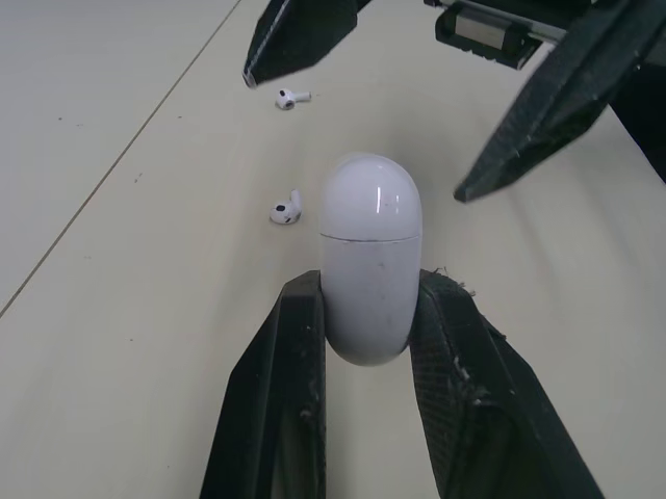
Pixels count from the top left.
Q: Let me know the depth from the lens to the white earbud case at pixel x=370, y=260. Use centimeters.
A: around 7.4 cm
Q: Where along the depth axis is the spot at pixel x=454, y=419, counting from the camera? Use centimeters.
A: around 6.5 cm
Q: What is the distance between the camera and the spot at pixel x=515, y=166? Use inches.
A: around 3.4 in
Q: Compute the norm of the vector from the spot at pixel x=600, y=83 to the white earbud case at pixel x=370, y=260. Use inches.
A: around 2.5 in
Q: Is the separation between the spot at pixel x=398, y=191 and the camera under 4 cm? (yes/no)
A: no
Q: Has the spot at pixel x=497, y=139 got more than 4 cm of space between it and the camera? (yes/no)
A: yes
